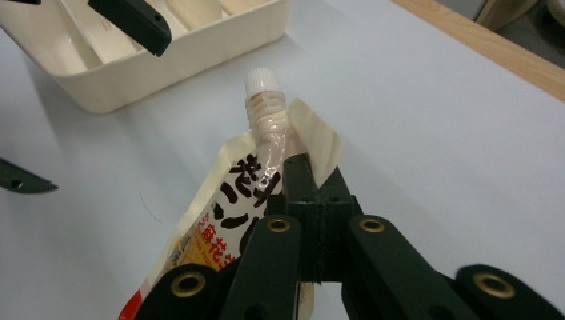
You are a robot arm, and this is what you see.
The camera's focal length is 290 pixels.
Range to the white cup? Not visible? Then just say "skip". skip
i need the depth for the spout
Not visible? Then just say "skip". Around 120 mm.
